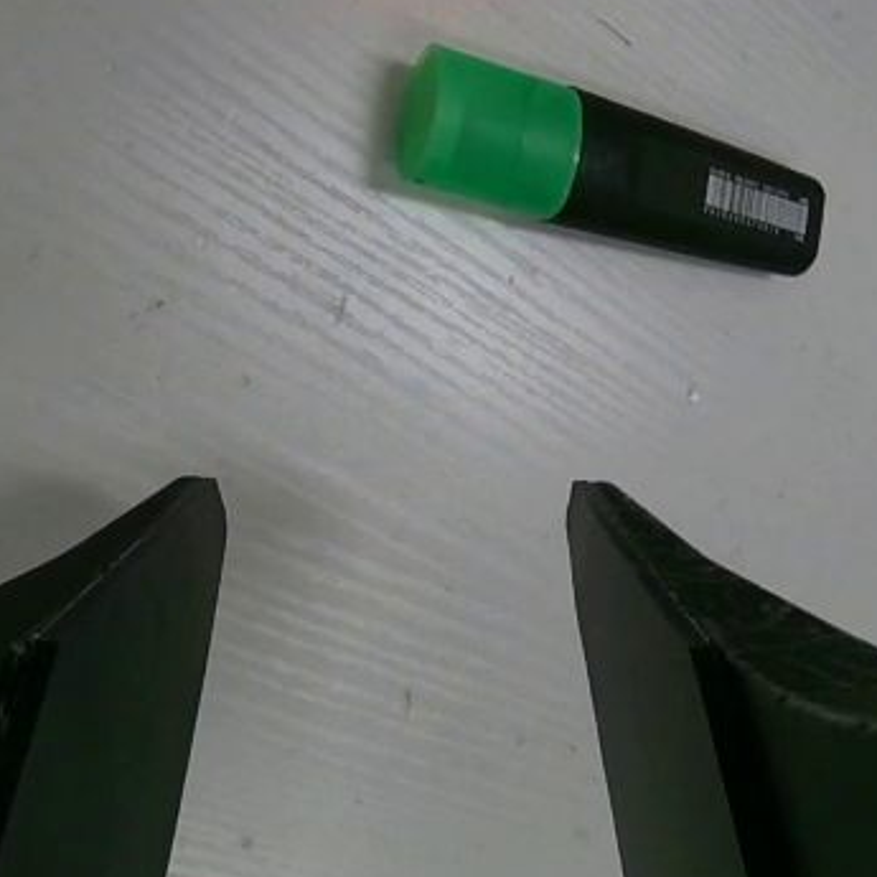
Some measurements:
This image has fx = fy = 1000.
[request] Would you mind estimating how wide the green-capped marker at [502, 135] is? (Unit: centimetres)
[reply] 2.5 cm
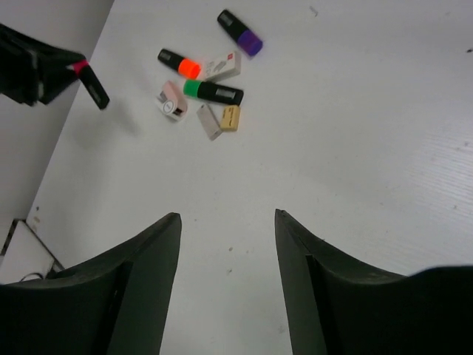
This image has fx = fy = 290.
[request] Would you mind estimating how wide the white eraser at [224, 66] is? (Unit: centimetres)
[reply] 3.3 cm
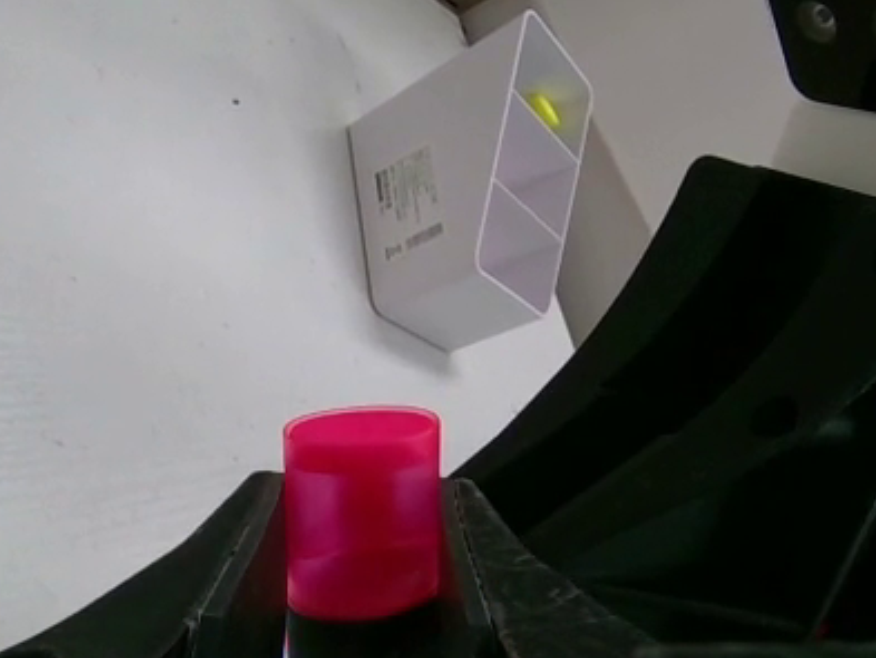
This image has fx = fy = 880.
[request] Would you mind estimating how wide the small white staple box is? (Unit: centimetres)
[reply] 14.5 cm
